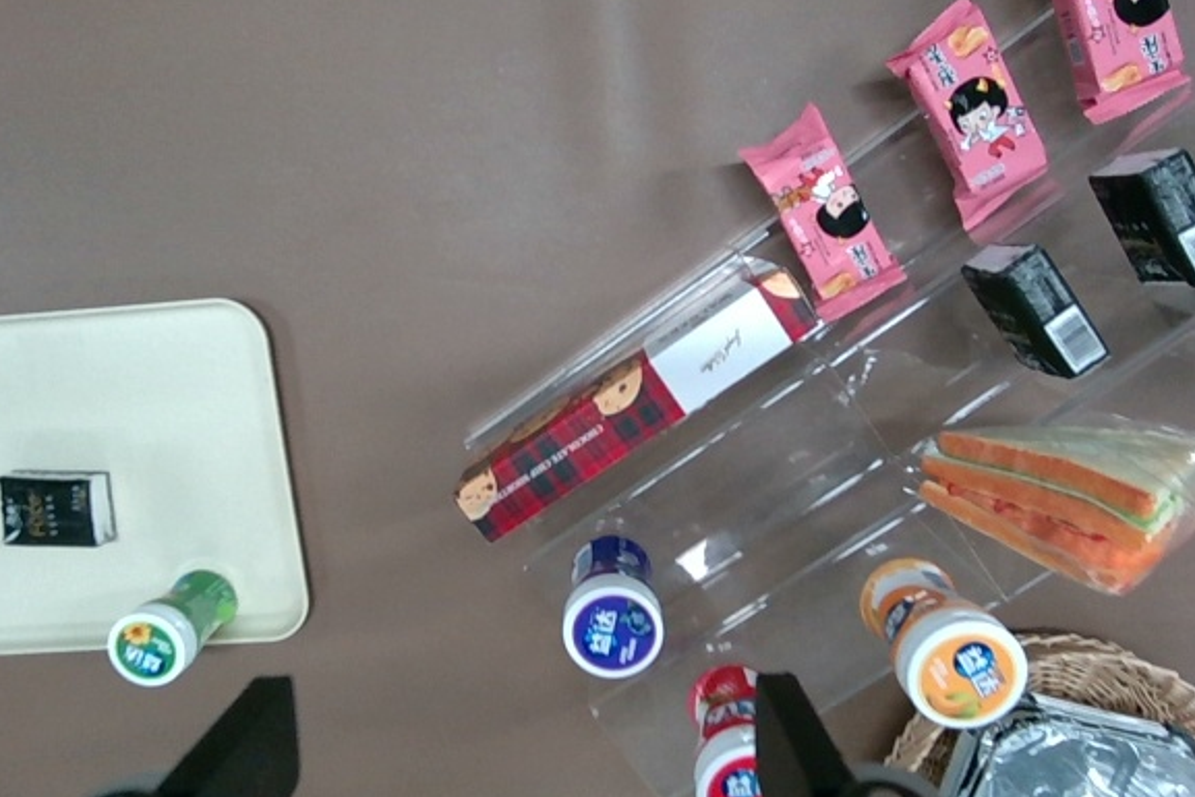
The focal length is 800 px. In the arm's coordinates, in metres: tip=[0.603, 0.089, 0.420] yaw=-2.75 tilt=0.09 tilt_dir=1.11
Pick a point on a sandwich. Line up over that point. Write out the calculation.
Sandwich: pixel (1082, 499)
Where the gripper would land: (604, 398)
Offset right in the picture ≈ 0.212 m
Offset up in the picture ≈ -0.026 m
Picture right, in the arm's axes = (cos(yaw), sin(yaw)) = (cos(-2.75), sin(-2.75)) = (-0.924, -0.382)
Picture up, in the arm's axes = (-sin(yaw), cos(yaw)) = (0.382, -0.924)
Move = offset right * picture right + offset up * picture up = 0.212 * (-0.924, -0.382) + (-0.026) * (0.382, -0.924) = (-0.206, -0.057) m
Target = tip + move = (0.603, 0.089) + (-0.206, -0.057) = (0.397, 0.032) m
Distance to move = sqrt((-0.206)^2 + (-0.057)^2) = 0.214 m
Lined up already (within 0.02 m)? 0.214 >= 0.02, so no
